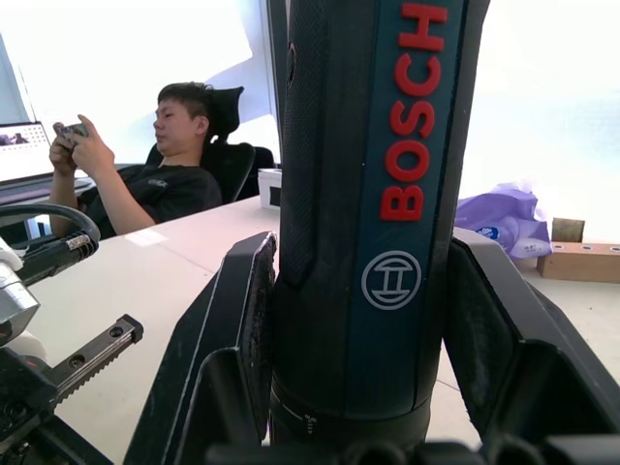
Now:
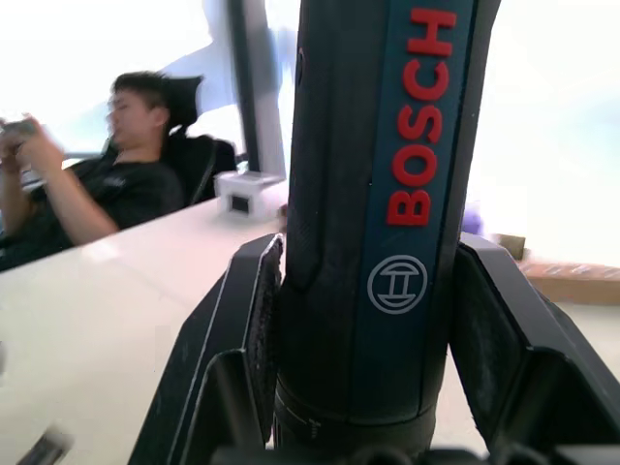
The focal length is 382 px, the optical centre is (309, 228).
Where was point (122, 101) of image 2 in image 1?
[167, 109]
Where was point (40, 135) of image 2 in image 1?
[93, 137]
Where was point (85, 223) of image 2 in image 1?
[130, 217]
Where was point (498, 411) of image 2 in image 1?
on the gripper
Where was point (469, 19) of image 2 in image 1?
on the gripper
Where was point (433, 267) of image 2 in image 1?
on the gripper
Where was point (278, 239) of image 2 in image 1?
on the gripper
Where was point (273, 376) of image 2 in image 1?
on the gripper
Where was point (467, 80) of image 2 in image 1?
on the gripper
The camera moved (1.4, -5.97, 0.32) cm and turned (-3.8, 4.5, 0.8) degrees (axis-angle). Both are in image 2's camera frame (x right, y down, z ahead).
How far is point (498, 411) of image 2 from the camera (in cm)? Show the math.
Match in image 1: it moves with the camera, so can't triangulate
Estimated depth: about 6.2 cm
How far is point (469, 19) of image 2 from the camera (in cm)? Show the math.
Match in image 1: it moves with the camera, so can't triangulate
Estimated depth: about 6.0 cm
